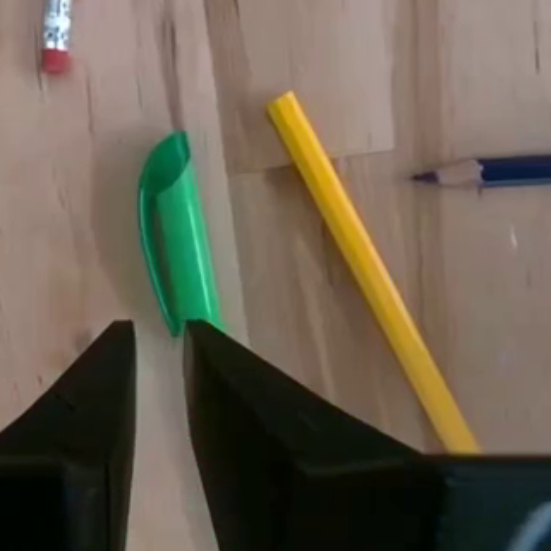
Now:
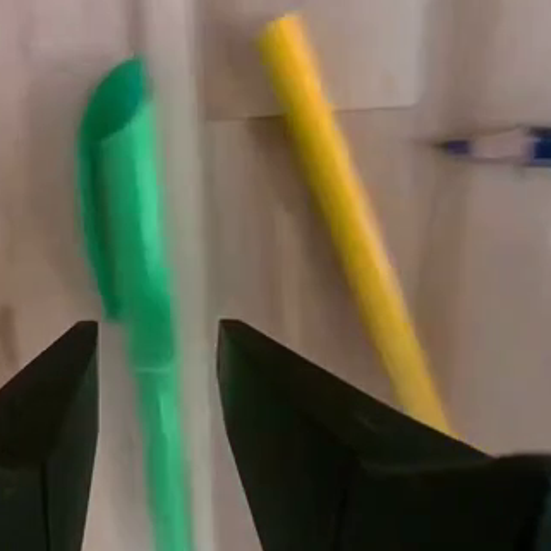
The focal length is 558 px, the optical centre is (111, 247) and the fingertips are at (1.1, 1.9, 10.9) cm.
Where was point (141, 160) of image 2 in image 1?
[189, 206]
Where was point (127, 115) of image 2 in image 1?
[176, 173]
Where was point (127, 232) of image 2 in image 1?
[181, 266]
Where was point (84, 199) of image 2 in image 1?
[146, 242]
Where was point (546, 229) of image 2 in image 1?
[504, 236]
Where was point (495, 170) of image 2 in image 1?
[458, 194]
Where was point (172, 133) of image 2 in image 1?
[209, 185]
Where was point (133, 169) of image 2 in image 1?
[183, 214]
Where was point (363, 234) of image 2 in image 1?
[366, 252]
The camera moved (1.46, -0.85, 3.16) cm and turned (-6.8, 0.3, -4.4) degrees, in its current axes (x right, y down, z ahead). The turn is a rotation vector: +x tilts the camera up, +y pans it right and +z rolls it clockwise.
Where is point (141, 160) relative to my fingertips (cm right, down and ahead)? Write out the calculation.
Same point in image 1: (189, 206)
Lens distortion: small
With the camera's turn undone = (189, 206) rotated by (6.8, -0.3, 4.4) degrees = (193, 145)
Disparity in x = 193 - 141 = 52 px
Pixels from centre = 193 - 111 = 82 px
Depth = (focal length * move right - pixels from centre * move ahead) / disparity = (558 * 1.46 - 82 * 3.16) / 52 = (814.68 - 259.12) / 52 = 555.56 / 52 = 10.7 cm
Right of the camera = (x - centre x) * depth / focal length = (141 - 111) * 10.7 / 558 = 0.6 cm
Down from the camera = (y - centre y) * depth / focal length = (160 - 247) * 10.7 / 558 = -1.7 cm
Offset = (right, down, depth) - fingertips = (0.6, -1.7, 10.7) - (1.1, 1.9, 10.9) = (-0.5, -3.6, -0.2) cm
If I closed now, would that point be between the fingertips? no
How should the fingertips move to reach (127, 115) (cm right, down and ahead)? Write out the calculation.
Same point in image 1: (176, 173)
Lens distortion: small
With the camera's turn undone = (176, 173) rotated by (6.8, -0.3, 4.4) degrees = (183, 110)
Disparity in x = 183 - 127 = 56 px
Pixels from centre = 183 - 111 = 72 px
Depth = (focal length * move right - pixels from centre * move ahead) / disparity = (558 * 1.46 - 72 * 3.16) / 56 = (814.68 - 227.52) / 56 = 587.16 / 56 = 10.5 cm
Right of the camera = (x - centre x) * depth / focal length = (127 - 111) * 10.5 / 558 = 0.3 cm
Down from the camera = (y - centre y) * depth / focal length = (115 - 247) * 10.5 / 558 = -2.5 cm
Offset = (right, down, depth) - fingertips = (0.3, -2.5, 10.5) - (1.1, 1.9, 10.9) = (-0.8, -4.4, -0.4) cm
If I closed now, would that point be between the fingertips? no
